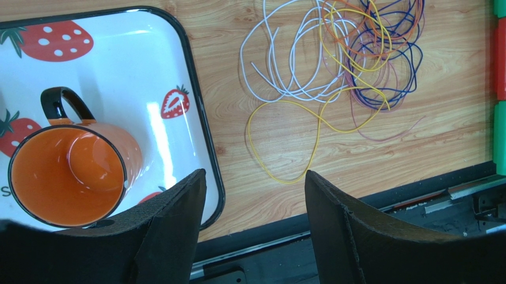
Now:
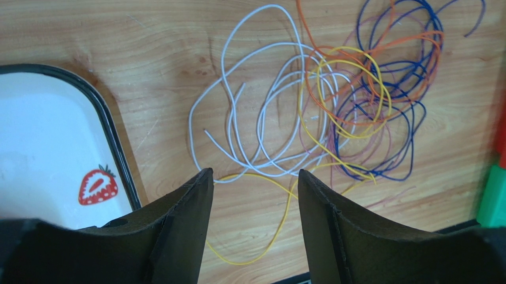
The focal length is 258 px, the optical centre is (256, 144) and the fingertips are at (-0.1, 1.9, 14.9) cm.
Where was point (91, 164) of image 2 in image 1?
[171, 84]
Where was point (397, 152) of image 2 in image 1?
[404, 87]
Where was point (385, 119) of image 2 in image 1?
[388, 54]
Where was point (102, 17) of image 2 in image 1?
out of view
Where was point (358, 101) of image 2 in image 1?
[364, 42]
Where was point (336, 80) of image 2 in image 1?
[346, 26]
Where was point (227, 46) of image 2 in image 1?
[265, 1]
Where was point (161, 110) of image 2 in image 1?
[221, 46]
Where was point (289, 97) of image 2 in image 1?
[312, 39]
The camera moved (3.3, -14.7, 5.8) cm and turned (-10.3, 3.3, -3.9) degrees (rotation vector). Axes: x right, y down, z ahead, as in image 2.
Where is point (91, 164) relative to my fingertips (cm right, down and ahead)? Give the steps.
Match in image 1: (171, 84)
Lens distortion: small
Without the rotation = (171, 84) rotated by (10.3, -3.3, 3.9) degrees = (154, 24)
Parallax in y = 24 − 164 = -140 px
Pixels from centre = 24 − 144 = -120 px
Depth = (focal length × move down − pixels from centre × move ahead) ÷ parallax = (258 × (-14.7) − (-120) × 5.8) ÷ (-140) = (-3792.6 − (-696)) ÷ (-140) = -3096.6 ÷ (-140) = 22.1 cm
Right of the camera ≈ -14.3 cm
Down from the camera ≈ 1.7 cm
Offset = (right, down, depth) − fingertips = (-14.3, 1.7, 22.1) − (-0.1, 1.9, 14.9) = (-14.2, -0.2, 7.2) cm
Would closing now pinch that exact spot? no
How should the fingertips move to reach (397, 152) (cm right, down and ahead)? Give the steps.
Match in image 1: (404, 87)
Lens distortion: small
Without the rotation = (404, 87) rotated by (10.3, -3.3, 3.9) degrees = (397, 49)
Parallax in y = 49 − 152 = -103 px
Pixels from centre = 49 − 144 = -95 px
Depth = (focal length × move down − pixels from centre × move ahead) ÷ parallax = (258 × (-14.7) − (-95) × 5.8) ÷ (-103) = (-3792.6 − (-551)) ÷ (-103) = -3241.6 ÷ (-103) = 31.5 cm
Right of the camera = (x − centre x) × depth ÷ focal length = (397 − 256) × 31.5 ÷ 258 = 17.2 cm
Down from the camera = (y − centre y) × depth ÷ focal length = (152 − 144) × 31.5 ÷ 258 = 1.0 cm
Offset = (right, down, depth) − fingertips = (17.2, 1.0, 31.5) − (-0.1, 1.9, 14.9) = (17.3, -0.9, 16.6) cm
Would closing now pinch that exact spot? no
